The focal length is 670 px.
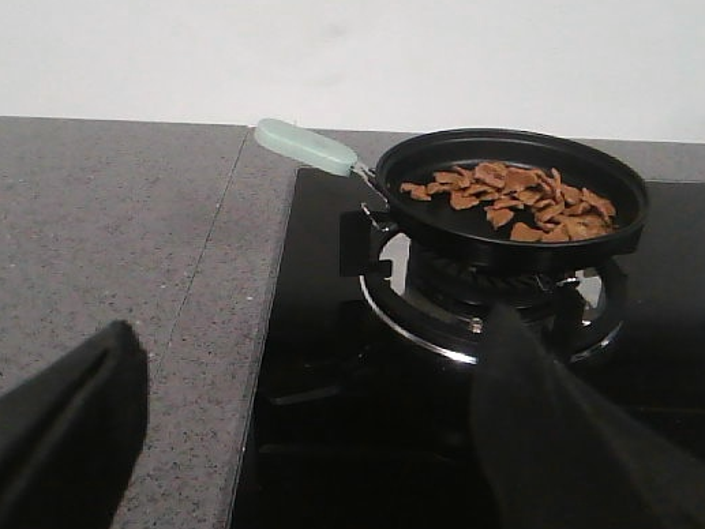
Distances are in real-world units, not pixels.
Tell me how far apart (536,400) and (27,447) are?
0.069 metres

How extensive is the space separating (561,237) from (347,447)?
172 millimetres

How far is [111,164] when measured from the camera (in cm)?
61.2

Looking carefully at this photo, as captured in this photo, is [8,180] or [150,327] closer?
[150,327]

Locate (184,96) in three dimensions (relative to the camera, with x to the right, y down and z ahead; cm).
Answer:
(-17.3, -17.4, 67.7)

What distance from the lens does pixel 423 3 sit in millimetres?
623

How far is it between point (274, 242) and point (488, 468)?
0.411 metres

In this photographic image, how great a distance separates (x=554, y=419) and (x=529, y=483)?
0.037ft

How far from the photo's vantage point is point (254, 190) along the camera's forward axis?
58.2 centimetres

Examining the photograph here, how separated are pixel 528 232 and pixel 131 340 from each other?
13.13 inches

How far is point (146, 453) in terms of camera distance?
0.349 meters

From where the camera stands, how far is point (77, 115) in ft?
2.262

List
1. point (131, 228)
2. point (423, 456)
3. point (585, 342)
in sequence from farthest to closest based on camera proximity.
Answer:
point (131, 228), point (585, 342), point (423, 456)

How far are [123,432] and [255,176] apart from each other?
1.690 ft

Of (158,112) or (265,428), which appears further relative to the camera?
(158,112)

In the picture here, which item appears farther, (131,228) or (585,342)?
(131,228)

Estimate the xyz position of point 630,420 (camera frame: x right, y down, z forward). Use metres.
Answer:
(0.035, 0.020, 0.088)

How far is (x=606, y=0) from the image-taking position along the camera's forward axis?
0.623 metres

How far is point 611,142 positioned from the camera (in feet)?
2.296

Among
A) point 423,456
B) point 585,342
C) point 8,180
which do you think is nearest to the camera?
point 423,456

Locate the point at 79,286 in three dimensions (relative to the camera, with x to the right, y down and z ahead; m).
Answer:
(-0.188, 0.015, 0.458)

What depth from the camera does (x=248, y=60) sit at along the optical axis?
65.5 centimetres

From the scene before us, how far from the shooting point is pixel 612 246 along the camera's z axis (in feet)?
1.195
